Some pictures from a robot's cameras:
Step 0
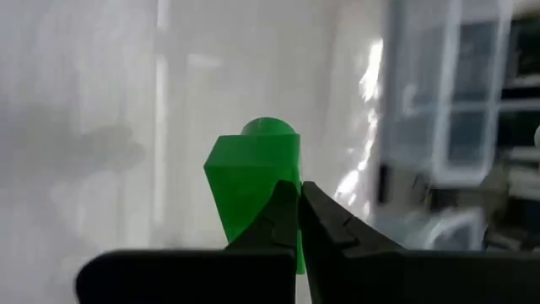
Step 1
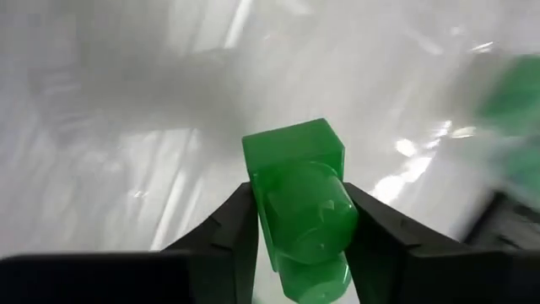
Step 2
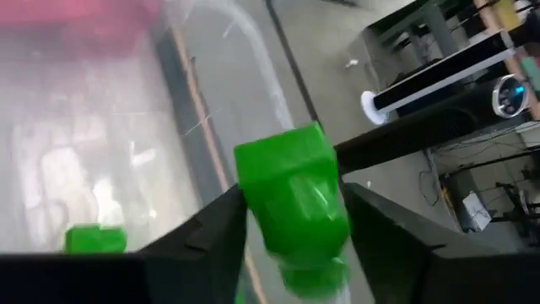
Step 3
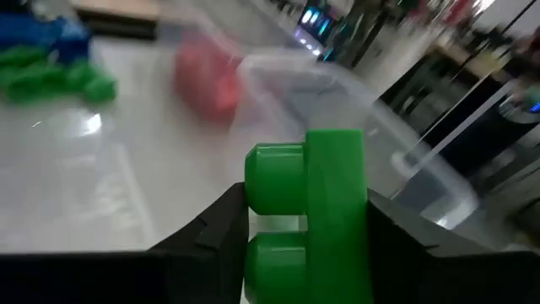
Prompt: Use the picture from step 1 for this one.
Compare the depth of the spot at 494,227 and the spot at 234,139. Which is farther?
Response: The spot at 494,227

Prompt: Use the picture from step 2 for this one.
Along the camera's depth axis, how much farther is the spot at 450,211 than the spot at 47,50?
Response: Roughly 219.8 cm

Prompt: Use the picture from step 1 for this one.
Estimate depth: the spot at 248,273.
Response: Roughly 7.9 cm

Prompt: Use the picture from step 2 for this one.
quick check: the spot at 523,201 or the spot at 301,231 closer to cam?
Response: The spot at 301,231

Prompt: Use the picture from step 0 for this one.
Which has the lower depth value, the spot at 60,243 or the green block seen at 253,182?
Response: The green block seen at 253,182

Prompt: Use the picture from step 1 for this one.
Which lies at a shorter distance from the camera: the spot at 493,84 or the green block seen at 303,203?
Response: The green block seen at 303,203

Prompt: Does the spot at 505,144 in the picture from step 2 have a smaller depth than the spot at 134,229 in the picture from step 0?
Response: No

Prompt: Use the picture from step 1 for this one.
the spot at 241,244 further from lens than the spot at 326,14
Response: No

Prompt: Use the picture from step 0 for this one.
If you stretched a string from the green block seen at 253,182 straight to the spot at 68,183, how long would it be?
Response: Roughly 17.0 cm

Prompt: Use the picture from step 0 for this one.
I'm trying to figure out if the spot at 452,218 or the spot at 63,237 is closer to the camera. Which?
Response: The spot at 63,237

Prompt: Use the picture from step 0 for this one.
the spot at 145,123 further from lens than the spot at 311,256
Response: Yes

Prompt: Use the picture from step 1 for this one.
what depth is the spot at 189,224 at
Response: Roughly 16.6 cm

